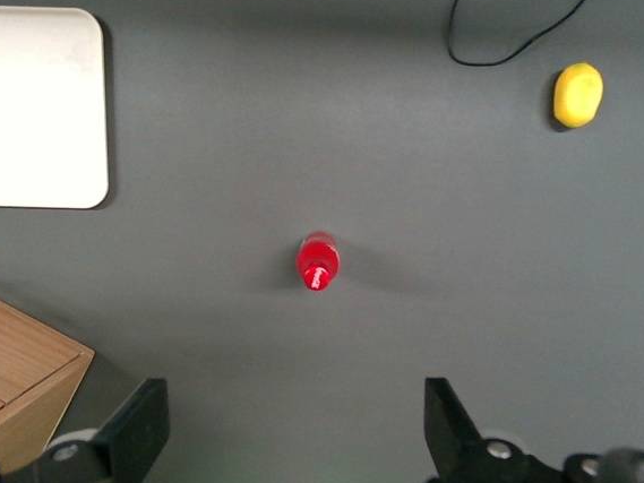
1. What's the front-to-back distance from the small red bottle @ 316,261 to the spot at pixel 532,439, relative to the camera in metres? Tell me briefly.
0.219 m farther.
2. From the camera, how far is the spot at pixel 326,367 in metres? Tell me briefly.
Approximately 0.667 m.
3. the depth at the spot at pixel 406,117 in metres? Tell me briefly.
About 0.612 m from the camera.
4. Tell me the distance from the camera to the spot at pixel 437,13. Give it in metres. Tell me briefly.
About 0.591 m.
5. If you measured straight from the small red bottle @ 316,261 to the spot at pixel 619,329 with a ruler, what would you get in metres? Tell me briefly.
Somewhere around 0.515 m.
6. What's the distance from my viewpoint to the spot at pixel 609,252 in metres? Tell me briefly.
I'd say 0.648 m.
